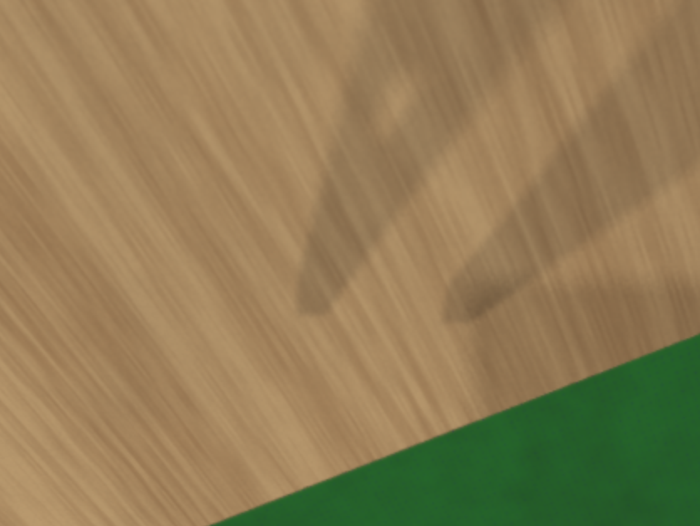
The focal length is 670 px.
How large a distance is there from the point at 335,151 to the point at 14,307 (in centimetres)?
6.4

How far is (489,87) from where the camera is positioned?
4.08 inches

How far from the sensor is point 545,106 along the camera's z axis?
0.344 ft

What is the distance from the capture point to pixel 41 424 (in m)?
0.13

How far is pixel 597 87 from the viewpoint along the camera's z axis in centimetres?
10.4

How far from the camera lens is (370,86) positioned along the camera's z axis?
10.3cm

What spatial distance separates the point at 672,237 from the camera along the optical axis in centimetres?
11.5

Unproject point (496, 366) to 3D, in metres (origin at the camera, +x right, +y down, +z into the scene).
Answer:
(0.027, 0.019, 0.125)

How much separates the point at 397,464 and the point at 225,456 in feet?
3.48

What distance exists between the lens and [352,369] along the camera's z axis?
4.93 inches

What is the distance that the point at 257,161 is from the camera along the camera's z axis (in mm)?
108

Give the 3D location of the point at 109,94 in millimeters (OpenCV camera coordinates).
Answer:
(-37, -26, 103)

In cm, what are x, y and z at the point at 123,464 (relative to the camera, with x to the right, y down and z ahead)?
(-4.6, 4.1, 13.4)

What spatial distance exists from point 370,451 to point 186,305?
0.155ft

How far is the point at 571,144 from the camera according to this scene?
0.11 m
